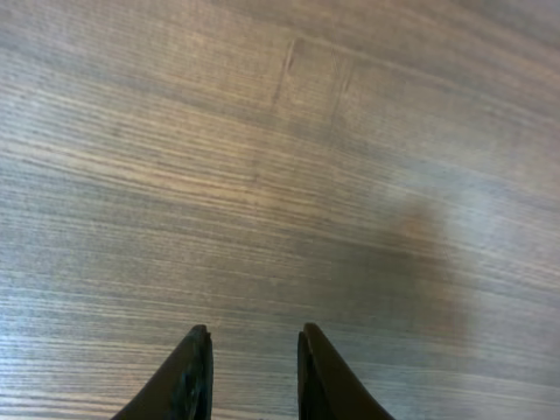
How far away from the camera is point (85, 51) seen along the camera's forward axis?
0.175 meters

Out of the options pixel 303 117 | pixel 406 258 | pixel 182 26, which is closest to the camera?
pixel 182 26

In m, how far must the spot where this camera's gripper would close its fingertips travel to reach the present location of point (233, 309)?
0.132

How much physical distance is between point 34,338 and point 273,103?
0.179 m

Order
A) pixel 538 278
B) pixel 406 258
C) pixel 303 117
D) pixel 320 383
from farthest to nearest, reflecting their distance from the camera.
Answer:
pixel 538 278 > pixel 406 258 > pixel 303 117 > pixel 320 383

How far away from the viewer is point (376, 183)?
0.778 ft

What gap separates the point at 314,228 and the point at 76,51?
15.6 cm

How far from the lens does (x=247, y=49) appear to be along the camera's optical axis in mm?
199

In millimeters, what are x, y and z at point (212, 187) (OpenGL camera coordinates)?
(-37, 12, -206)

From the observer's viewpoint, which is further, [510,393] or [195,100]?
[510,393]

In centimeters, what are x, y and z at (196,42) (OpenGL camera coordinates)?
(-4.3, 8.5, -19.0)

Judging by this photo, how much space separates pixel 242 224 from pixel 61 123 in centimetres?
10.5

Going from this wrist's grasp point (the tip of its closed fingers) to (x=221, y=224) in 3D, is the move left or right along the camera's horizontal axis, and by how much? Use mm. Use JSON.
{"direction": "left", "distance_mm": 27}

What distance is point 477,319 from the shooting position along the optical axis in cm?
28.4

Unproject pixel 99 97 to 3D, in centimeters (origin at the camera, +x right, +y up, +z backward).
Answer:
(-8.9, 5.5, -18.0)

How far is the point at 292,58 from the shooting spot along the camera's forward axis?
20.7cm

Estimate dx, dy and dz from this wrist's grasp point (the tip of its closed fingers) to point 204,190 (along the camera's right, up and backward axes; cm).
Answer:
(-3.5, 4.4, -11.0)

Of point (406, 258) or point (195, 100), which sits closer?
point (195, 100)

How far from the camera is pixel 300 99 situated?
213 millimetres

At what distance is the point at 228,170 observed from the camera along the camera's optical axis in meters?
0.207

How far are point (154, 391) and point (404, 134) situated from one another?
21.5cm

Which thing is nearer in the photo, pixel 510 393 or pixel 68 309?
pixel 68 309

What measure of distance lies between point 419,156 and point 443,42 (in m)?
0.070

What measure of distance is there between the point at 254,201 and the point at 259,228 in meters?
0.016

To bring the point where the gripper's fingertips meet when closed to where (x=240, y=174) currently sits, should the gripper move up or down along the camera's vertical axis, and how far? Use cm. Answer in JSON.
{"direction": "up", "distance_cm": 5.4}

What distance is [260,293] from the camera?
0.742ft

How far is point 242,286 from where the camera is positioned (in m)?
0.222
